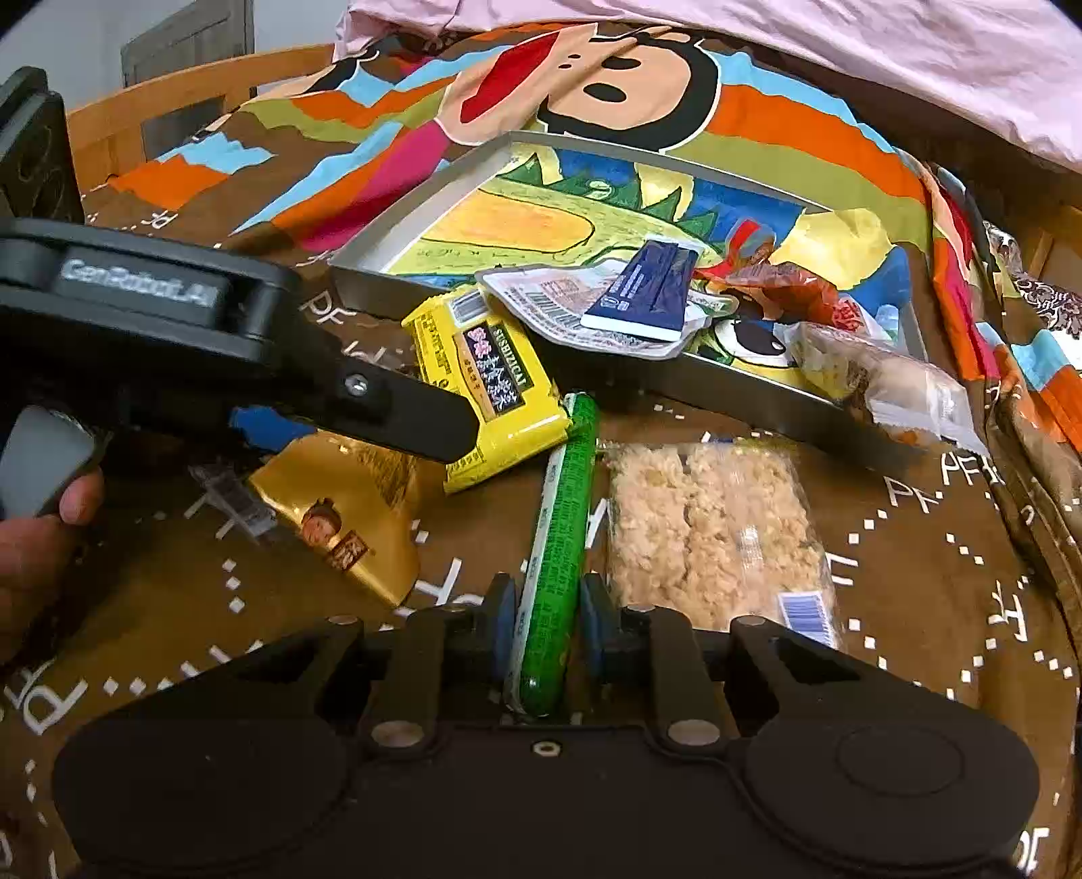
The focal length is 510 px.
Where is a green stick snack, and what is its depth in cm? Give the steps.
Position in the image: (562, 535)
Edge pixels: (530, 551), (584, 560)
Size in pixels = √((584 − 530)² + (560 − 551)²) = 55 px
Actual size ≈ 1.8 cm
Depth = focal length × actual size / size in pixels = 510 × 1.8 / 55 = 16.7 cm
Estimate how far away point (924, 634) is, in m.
0.14
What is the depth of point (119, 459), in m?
0.16
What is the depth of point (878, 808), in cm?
3.6
